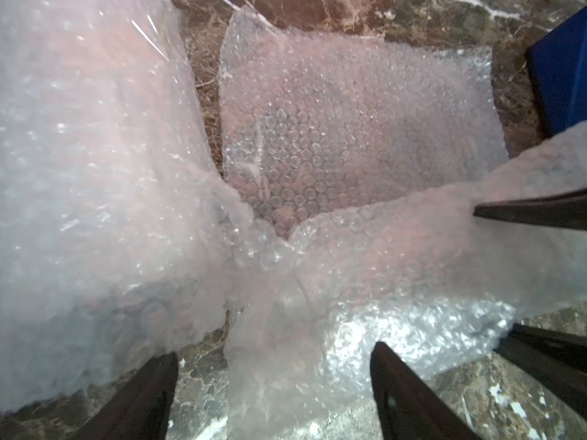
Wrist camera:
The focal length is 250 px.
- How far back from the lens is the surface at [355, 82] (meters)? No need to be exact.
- It's about 0.25 meters away.
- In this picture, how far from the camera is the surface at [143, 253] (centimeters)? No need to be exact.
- Close to 9 centimeters.
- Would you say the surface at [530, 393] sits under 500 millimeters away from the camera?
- yep
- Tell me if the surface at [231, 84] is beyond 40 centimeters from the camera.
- nope
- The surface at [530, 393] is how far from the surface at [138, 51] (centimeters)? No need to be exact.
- Somewhere around 36 centimeters.
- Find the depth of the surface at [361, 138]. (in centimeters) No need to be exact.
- Roughly 24 centimeters from the viewpoint.
